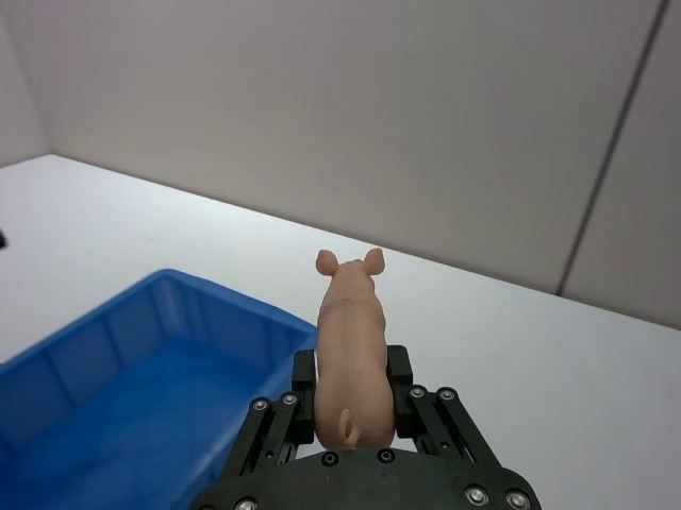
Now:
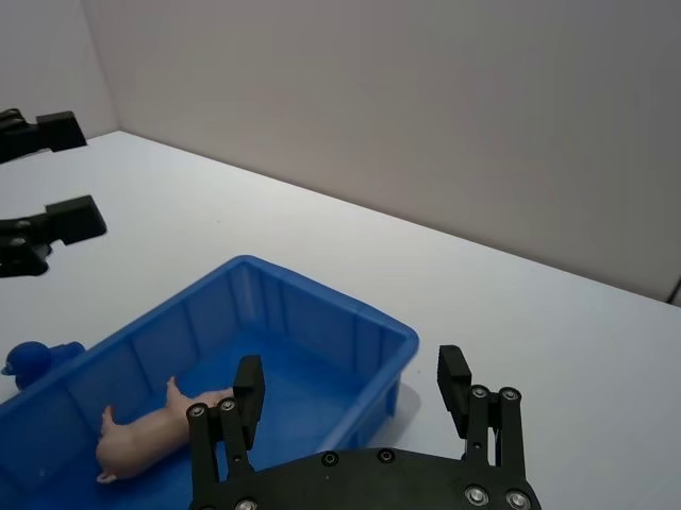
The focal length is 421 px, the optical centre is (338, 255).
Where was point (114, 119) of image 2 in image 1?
[44, 142]
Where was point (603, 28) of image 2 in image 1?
[476, 59]
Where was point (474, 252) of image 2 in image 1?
[390, 258]
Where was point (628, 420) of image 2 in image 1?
[511, 395]
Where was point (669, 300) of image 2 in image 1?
[558, 292]
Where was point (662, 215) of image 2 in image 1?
[540, 217]
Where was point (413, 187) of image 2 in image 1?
[334, 201]
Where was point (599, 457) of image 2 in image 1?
[484, 429]
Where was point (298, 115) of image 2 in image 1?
[225, 136]
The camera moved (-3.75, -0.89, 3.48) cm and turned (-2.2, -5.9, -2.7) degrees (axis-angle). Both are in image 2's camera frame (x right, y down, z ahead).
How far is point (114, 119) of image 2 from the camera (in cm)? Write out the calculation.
Match in image 1: (44, 142)
Lens distortion: small
Without the rotation = (44, 142) rotated by (2.2, 5.9, 2.7) degrees = (107, 120)
Disparity in x = 107 - 114 = -7 px, too small to triangulate
Depth by eye: about 84.6 cm
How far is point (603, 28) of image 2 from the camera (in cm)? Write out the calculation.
Match in image 1: (476, 59)
Lens distortion: small
Without the rotation = (476, 59) rotated by (2.2, 5.9, 2.7) degrees = (539, 38)
Disparity in x = 539 - 603 = -64 px
Pixels from centre = 539 - 338 = 201 px
Depth = (focal length * move right - pixels from centre * move ahead) / disparity = (421 * (-3.75) - 201 * 3.48) / (-64) = (-1578.75 - 699.48) / (-64) = -2278.23 / (-64) = 35.6 cm
